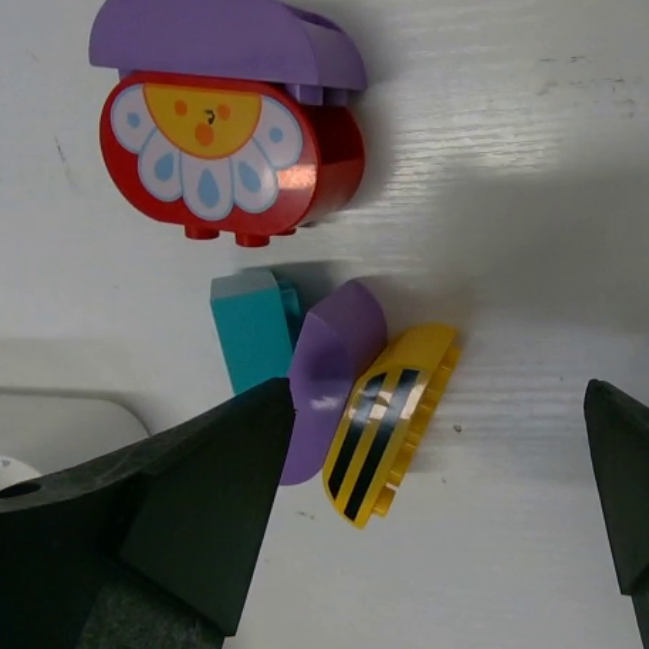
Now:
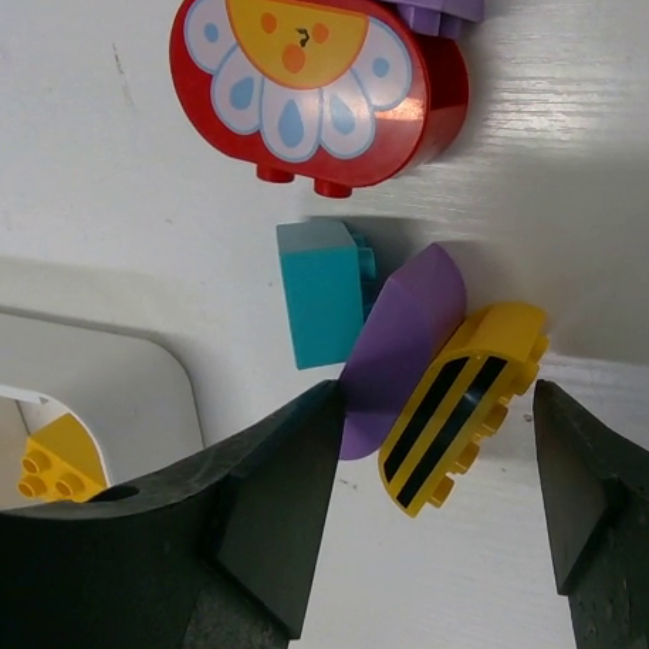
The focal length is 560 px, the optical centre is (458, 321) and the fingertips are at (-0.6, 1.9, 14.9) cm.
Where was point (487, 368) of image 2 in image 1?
[403, 380]
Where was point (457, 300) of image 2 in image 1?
[378, 327]
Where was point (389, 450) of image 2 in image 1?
[331, 468]
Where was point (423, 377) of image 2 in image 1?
[351, 396]
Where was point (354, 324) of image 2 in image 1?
[284, 358]
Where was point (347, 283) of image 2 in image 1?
[273, 321]
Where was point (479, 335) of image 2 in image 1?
[396, 354]
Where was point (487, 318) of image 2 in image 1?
[404, 339]
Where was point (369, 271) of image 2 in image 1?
[294, 309]
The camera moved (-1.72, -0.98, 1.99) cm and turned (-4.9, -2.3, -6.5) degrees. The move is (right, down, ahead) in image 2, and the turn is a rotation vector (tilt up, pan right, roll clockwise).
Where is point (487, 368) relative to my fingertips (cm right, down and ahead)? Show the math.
Same point in image 1: (403, 380)
Lens distortion: small
Corrected for the turn = (403, 380) rotated by (4.9, 2.3, 6.5) degrees = (422, 327)
Parallax in x = 422 - 487 = -65 px
Pixels from centre = 422 - 458 = -36 px
Depth = (focal length * move right - pixels from centre * move ahead) / parallax = (560 * (-1.72) - (-36) * 1.99) / (-65) = (-963.2 - (-71.64)) / (-65) = -891.56 / (-65) = 13.7 cm
Right of the camera = (x - centre x) * depth / focal length = (487 - 458) * 13.7 / 560 = 0.7 cm
Down from the camera = (y - centre y) * depth / focal length = (368 - 321) * 13.7 / 560 = 1.1 cm
From the fingertips = (right, down, depth) - fingertips = (0.7, 1.1, 13.7) - (-0.6, 1.9, 14.9) = (1.3, -0.8, -1.2) cm
Between the fingers? maybe
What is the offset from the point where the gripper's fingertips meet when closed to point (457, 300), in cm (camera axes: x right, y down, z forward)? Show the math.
Same point in image 1: (378, 327)
Lens distortion: small
Corrected for the turn = (378, 327) rotated by (4.9, 2.3, 6.5) degrees = (403, 271)
Parallax in x = 403 - 457 = -54 px
Pixels from centre = 403 - 458 = -55 px
Depth = (focal length * move right - pixels from centre * move ahead) / parallax = (560 * (-1.72) - (-55) * 1.99) / (-54) = (-963.2 - (-109.45)) / (-54) = -853.75 / (-54) = 15.8 cm
Right of the camera = (x - centre x) * depth / focal length = (457 - 458) * 15.8 / 560 = 0.0 cm
Down from the camera = (y - centre y) * depth / focal length = (300 - 321) * 15.8 / 560 = -0.6 cm
From the fingertips = (right, down, depth) - fingertips = (0.0, -0.6, 15.8) - (-0.6, 1.9, 14.9) = (0.6, -2.5, 0.9) cm
Between the fingers? no
